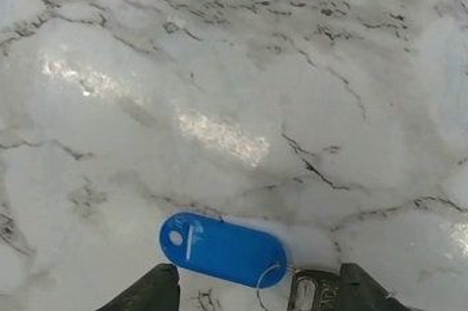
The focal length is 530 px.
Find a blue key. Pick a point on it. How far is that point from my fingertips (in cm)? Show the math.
Where the fingertips would meet: pixel (256, 276), depth: about 14.9 cm
Blue key: pixel (210, 246), depth: about 19.1 cm
Forward = object depth - fingertip depth = 19.1 - 14.9 = 4.2 cm
Right of the fingertips: about -1.8 cm
Down from the fingertips: about -0.5 cm
Total distance = sqrt(forward^2 + right^2 + down^2) = sqrt(4.2^2 + (-1.8)^2 + (-0.5)^2) = 4.6 cm
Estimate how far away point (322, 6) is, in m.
0.161
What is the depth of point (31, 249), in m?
0.215
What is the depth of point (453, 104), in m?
0.163
